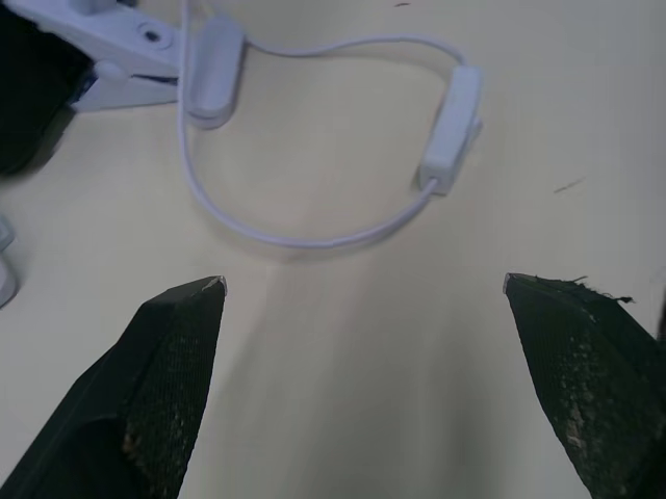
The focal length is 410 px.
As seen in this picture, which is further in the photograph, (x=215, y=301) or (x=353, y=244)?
(x=353, y=244)

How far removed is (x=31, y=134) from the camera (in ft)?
0.731

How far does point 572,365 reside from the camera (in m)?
0.074

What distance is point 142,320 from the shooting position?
7.2 cm

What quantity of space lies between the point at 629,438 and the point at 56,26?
0.895 ft

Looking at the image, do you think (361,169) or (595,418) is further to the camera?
(361,169)

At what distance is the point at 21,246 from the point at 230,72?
14.4cm

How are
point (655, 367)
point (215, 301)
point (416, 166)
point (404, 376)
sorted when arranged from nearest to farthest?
point (655, 367), point (215, 301), point (404, 376), point (416, 166)

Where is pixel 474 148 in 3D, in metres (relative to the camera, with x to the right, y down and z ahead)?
(0.069, -0.051, 0.202)

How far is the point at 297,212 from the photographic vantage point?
0.650ft

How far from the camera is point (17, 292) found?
19.9cm

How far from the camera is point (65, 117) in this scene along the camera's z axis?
24.3 cm

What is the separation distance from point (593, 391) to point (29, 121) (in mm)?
274

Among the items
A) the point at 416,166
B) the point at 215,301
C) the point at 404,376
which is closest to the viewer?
the point at 215,301

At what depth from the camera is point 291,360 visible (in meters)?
0.170

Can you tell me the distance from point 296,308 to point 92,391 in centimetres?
12.1

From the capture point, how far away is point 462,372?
151 mm

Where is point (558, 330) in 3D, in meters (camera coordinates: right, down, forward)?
(0.044, 0.015, 0.079)

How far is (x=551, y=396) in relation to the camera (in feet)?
0.268

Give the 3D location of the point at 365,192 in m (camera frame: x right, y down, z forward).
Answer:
(0.016, -0.028, 0.199)

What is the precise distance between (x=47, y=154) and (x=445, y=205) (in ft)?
0.737

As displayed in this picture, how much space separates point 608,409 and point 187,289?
0.082 m

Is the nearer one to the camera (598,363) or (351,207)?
(598,363)
